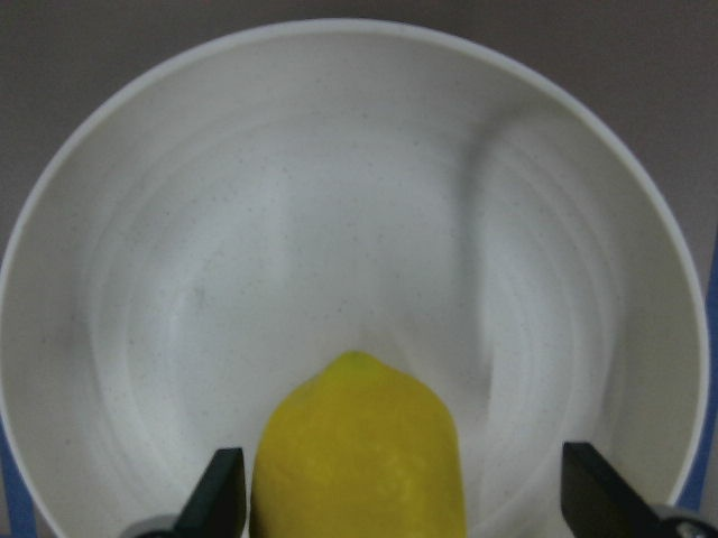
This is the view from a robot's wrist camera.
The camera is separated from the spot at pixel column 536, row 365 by 16.3 cm.
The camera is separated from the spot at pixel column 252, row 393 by 17.1 cm.
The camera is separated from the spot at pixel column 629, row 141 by 15.2 cm.
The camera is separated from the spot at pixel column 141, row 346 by 16.8 cm.
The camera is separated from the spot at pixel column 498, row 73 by 12.7 cm.
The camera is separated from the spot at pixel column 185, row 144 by 14.5 cm.
